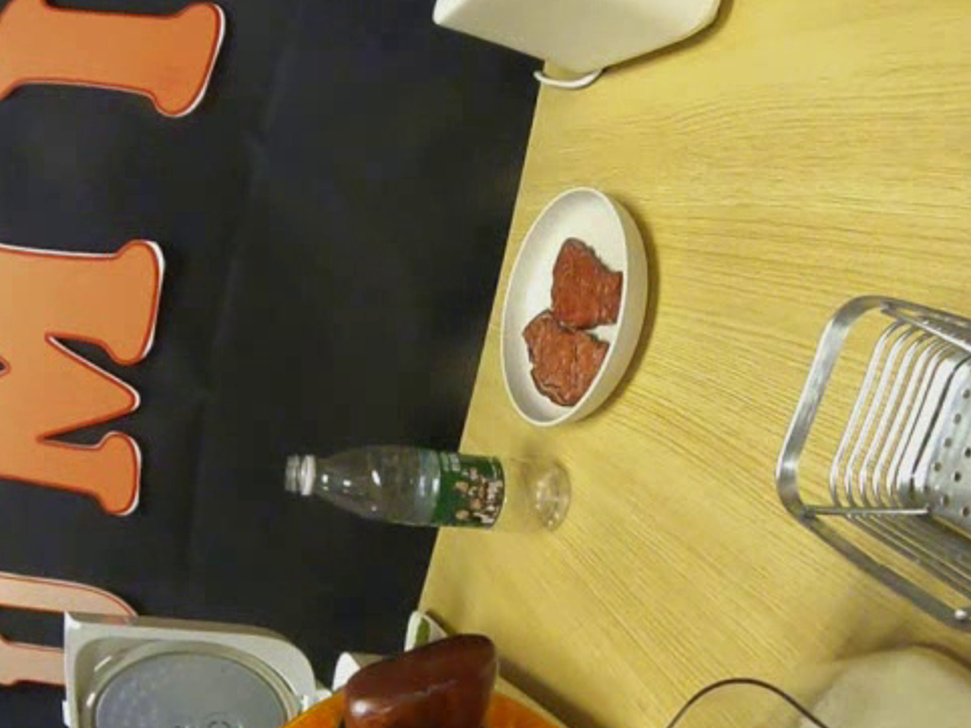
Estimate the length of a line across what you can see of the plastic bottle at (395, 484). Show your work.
Actual span ≈ 22.0 cm
Opposite edges: (285, 474), (567, 500)
Span in the image = √((567 - 285)² + (500 - 474)²) = 283 px
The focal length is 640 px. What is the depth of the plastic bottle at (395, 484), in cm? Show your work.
Depth = focal length × actual span / span in the image = 640 × 22.0 / 283 = 49.8 cm
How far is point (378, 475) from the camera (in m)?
0.453
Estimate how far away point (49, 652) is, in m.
0.811
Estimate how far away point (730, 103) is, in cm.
34.0
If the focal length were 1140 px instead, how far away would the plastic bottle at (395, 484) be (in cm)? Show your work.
Depth = focal length × actual span / span in the image = 1140 × 22.0 / 283 = 88.6 cm
